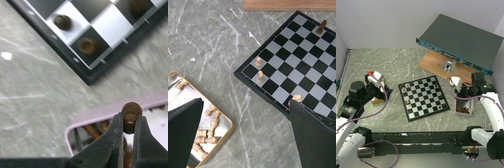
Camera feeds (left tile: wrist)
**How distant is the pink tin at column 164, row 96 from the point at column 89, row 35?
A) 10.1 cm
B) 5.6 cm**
A

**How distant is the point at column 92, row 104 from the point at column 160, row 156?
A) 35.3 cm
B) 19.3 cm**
B

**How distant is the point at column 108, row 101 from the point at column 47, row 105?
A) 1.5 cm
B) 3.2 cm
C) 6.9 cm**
C

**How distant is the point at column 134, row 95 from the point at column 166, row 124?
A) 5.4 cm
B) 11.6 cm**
A

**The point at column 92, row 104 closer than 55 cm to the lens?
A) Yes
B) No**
A

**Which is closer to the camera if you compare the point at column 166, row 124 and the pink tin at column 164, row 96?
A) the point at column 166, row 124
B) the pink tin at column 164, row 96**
B

